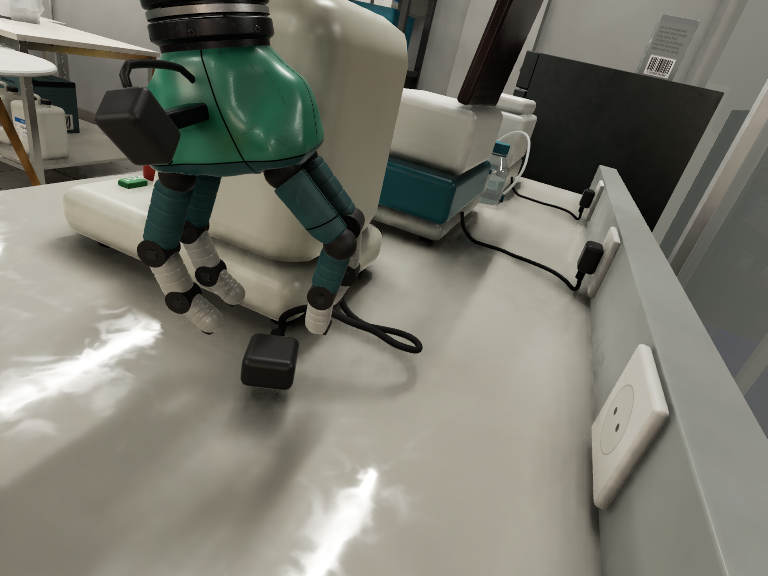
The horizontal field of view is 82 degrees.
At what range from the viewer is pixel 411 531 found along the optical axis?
0.257 m

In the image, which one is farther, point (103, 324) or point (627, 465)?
point (103, 324)

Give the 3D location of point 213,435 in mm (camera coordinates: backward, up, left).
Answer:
(-287, -95, 110)

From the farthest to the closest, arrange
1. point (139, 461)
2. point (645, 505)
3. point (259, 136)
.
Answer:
point (139, 461) → point (645, 505) → point (259, 136)

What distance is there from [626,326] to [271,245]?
1.058 ft

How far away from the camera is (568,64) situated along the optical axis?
52.25 inches

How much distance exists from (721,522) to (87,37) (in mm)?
3203

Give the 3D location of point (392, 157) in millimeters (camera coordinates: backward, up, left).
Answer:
(-694, 204, -13)

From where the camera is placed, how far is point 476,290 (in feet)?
1.890

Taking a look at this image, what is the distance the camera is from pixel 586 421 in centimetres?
38.3

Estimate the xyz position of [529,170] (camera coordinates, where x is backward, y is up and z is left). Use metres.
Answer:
(-1.471, 0.389, -0.482)

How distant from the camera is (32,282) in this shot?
38.8 centimetres

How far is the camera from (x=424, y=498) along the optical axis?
0.279 metres

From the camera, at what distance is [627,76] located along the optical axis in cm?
128.2

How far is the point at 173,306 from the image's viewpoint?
278 millimetres

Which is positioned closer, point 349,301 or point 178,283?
point 178,283

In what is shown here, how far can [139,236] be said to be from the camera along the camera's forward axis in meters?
0.415

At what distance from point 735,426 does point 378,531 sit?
20.6cm

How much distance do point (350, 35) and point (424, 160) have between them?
356mm

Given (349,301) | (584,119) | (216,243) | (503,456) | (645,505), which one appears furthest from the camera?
(584,119)

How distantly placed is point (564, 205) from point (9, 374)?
1182 mm

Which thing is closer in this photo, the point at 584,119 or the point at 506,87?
the point at 584,119

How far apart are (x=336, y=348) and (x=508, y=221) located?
0.626 metres
